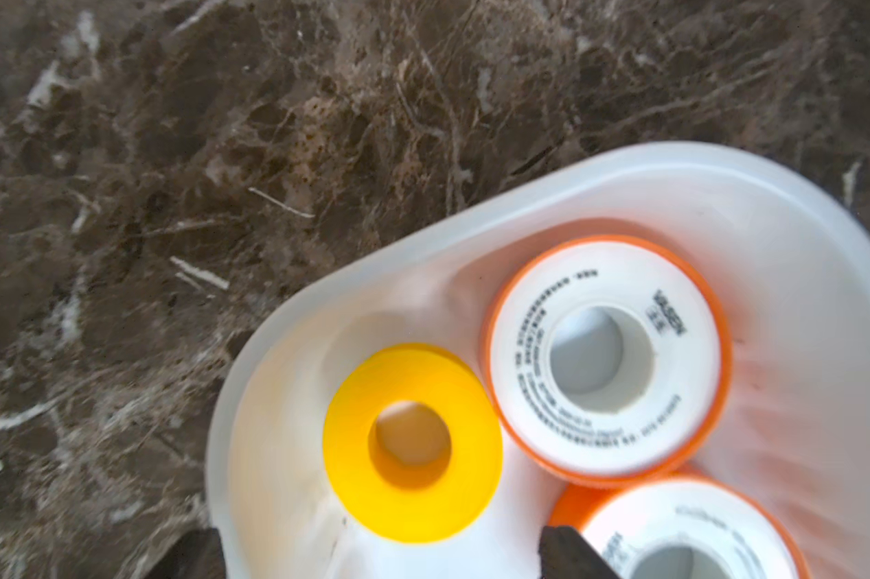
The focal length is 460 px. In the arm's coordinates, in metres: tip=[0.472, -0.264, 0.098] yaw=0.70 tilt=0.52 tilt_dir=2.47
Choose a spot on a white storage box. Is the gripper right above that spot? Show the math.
White storage box: at (838, 441)
Where the gripper would land: (399, 452)
Error right in the picture: about 0.114 m
Error up in the picture: about 0.014 m
Picture right, in the arm's axes = (cos(yaw), sin(yaw)) = (cos(0.70), sin(0.70)) = (0.765, 0.644)
Picture up, in the arm's axes = (-sin(yaw), cos(yaw)) = (-0.644, 0.765)
Move = error right * picture right + error up * picture up = 0.114 * (0.765, 0.644) + 0.014 * (-0.644, 0.765) = (0.078, 0.084) m
New position = tip + move = (0.472, -0.264) + (0.078, 0.084) = (0.550, -0.180) m
Distance to move = sqrt(0.078^2 + 0.084^2) = 0.115 m
Lined up (within 0.02 m)? 0.115 >= 0.02, so no
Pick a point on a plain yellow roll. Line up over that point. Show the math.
Plain yellow roll: at (416, 504)
Where the gripper would land: (399, 452)
Error right in the picture: about 0.006 m
Error up in the picture: about -0.013 m
Picture right, in the arm's axes = (cos(yaw), sin(yaw)) = (cos(0.70), sin(0.70)) = (0.765, 0.644)
Picture up, in the arm's axes = (-sin(yaw), cos(yaw)) = (-0.644, 0.765)
Move = error right * picture right + error up * picture up = 0.006 * (0.765, 0.644) + (-0.013) * (-0.644, 0.765) = (0.013, -0.006) m
New position = tip + move = (0.472, -0.264) + (0.013, -0.006) = (0.485, -0.270) m
Distance to move = sqrt(0.013^2 + (-0.006)^2) = 0.014 m
Lined up to begin with (within 0.02 m)? 0.014 < 0.02, so yes
